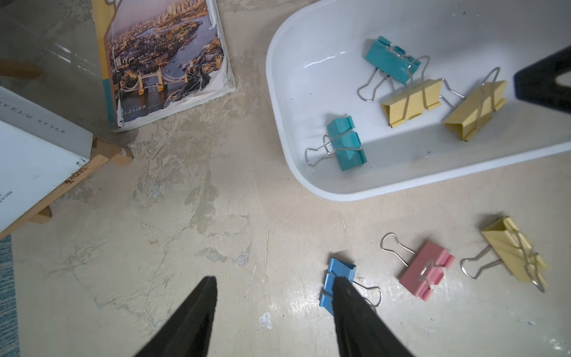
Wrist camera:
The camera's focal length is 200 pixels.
(1) To retreat from the white box @ (44, 145), should a gripper at the image's centre head right or left in the picture?
Solution: right
(2) Ranking the objects by how close they appear to the image's bottom edge, closest first, does the blue binder clip @ (340, 268) rank above the yellow clip @ (470, 115)?
Solution: yes
(3) Which side edge of the image is the blue binder clip @ (340, 268) not nearer to than the yellow clip @ (470, 115), left or right?
Solution: right
(4) Which horizontal direction in the image must a gripper holding the yellow clip @ (470, 115) go to deliver it to the blue binder clip @ (340, 268), right or left?
Solution: left
